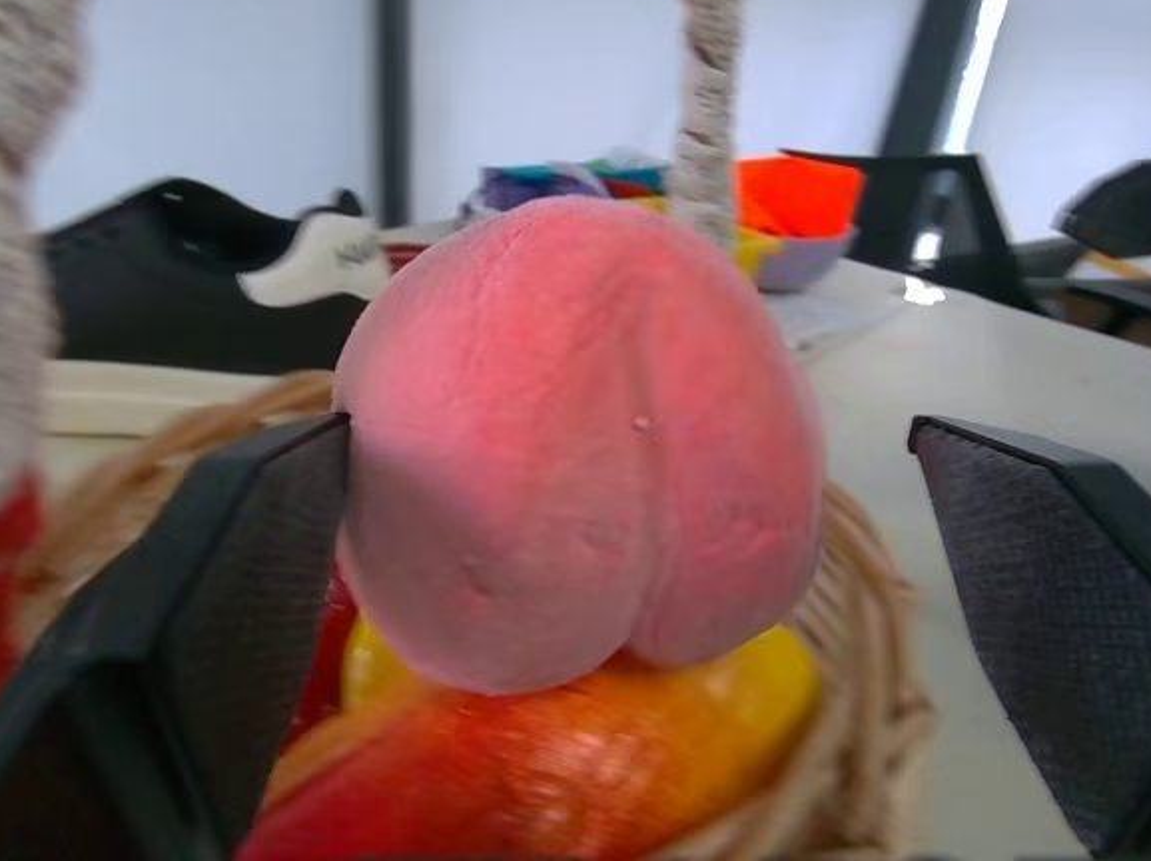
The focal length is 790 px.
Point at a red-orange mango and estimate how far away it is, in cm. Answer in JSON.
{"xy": [529, 782], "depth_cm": 11.5}
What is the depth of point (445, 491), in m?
0.091
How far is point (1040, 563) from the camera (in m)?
0.075
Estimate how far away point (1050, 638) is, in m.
0.073
